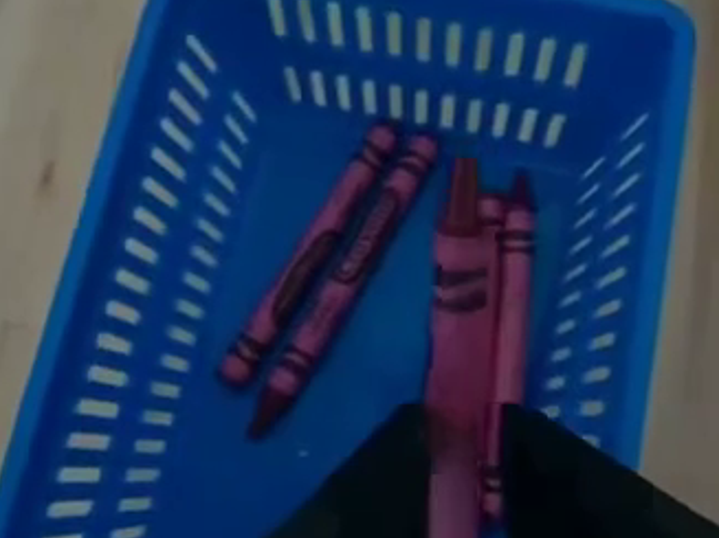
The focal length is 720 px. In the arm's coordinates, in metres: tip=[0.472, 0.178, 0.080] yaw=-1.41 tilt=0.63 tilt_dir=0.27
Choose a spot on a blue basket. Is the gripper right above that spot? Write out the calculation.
Blue basket: pixel (122, 418)
Going straight down, the gripper lands at: (476, 468)
Offset right in the image ≈ -0.078 m
Offset up in the image ≈ 0.010 m
Image right, in the arm's axes = (cos(yaw), sin(yaw)) = (cos(-1.41), sin(-1.41)) = (0.160, -0.987)
Image up, in the arm's axes = (-sin(yaw), cos(yaw)) = (0.987, 0.160)
Move = offset right × image right + offset up × image up = -0.078 × (0.160, -0.987) + 0.010 × (0.987, 0.160) = (-0.003, 0.079) m
New position = tip + move = (0.472, 0.178) + (-0.003, 0.079) = (0.469, 0.257) m
Length of the move = √((-0.003)² + 0.079²) = 0.079 m
Lined up (within 0.02 m)? 0.079 ≥ 0.02, so no
